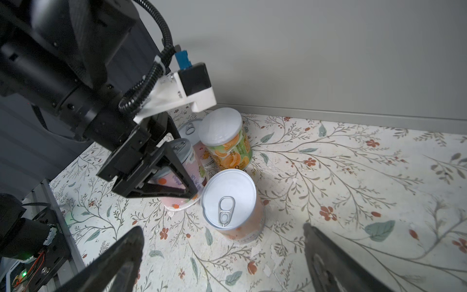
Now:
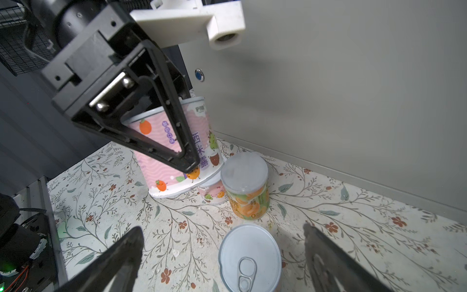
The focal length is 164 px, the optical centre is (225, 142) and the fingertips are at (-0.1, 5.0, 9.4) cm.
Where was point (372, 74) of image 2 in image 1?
out of view
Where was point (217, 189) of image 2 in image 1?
[200, 151]
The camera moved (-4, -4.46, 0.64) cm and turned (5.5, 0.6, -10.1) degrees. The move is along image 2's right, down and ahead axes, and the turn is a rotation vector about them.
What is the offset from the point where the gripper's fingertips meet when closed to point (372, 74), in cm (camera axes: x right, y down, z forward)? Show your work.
Match in image 1: out of view, so can't triangulate
Depth ≈ 18.9 cm
Right of the camera ≈ 17.0 cm
Down from the camera ≈ -7.3 cm
Offset = (right, down, depth) − fingertips = (17.0, -7.3, 18.9) − (-0.1, 5.0, 9.4) = (17.1, -12.3, 9.5) cm
Would the fingertips close on that exact spot? no
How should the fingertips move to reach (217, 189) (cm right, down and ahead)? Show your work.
Match in image 1: (200, 151)
Lens distortion: small, but non-square pixels can throw off triangulation
Depth ≈ 30.2 cm
Right of the camera ≈ -1.5 cm
Down from the camera ≈ 8.2 cm
Offset = (right, down, depth) − fingertips = (-1.5, 8.2, 30.2) − (-0.1, 5.0, 9.4) = (-1.4, 3.2, 20.8) cm
Would the fingertips close on that exact spot? no
